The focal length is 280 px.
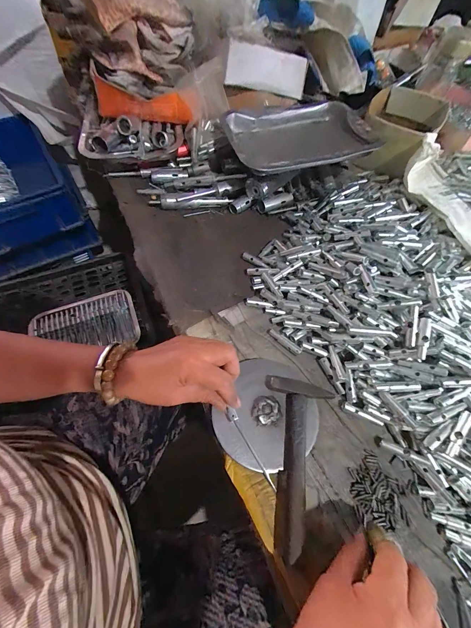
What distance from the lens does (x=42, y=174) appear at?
973 millimetres

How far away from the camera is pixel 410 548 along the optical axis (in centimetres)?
29.4

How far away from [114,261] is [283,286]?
0.62 meters

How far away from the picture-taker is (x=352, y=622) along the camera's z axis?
20.1 cm

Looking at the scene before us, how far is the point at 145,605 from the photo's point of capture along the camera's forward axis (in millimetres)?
363

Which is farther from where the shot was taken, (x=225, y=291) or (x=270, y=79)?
(x=270, y=79)

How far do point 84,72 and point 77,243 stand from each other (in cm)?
53.3

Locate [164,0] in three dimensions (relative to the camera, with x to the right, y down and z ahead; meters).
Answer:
(-0.119, -0.523, 0.450)

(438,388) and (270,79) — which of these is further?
(270,79)

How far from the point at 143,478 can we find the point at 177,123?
25.14 inches

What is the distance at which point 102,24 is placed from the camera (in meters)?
0.41

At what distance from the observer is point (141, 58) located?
1.426ft

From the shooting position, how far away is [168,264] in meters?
0.44

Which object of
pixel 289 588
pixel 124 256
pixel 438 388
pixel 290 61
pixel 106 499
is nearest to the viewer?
pixel 289 588

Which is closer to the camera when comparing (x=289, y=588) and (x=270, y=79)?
(x=289, y=588)

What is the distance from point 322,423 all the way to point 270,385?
79 millimetres

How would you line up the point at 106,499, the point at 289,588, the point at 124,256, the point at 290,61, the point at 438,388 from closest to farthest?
the point at 289,588 → the point at 438,388 → the point at 106,499 → the point at 290,61 → the point at 124,256

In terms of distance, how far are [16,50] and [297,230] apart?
3.288 ft

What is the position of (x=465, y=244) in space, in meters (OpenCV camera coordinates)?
(0.336, -0.102, 0.407)

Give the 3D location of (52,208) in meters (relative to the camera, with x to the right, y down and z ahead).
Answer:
(-0.501, -0.290, 0.746)

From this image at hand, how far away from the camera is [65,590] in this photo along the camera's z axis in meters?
0.23

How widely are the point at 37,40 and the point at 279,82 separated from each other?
2.093 ft

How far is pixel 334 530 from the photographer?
292mm
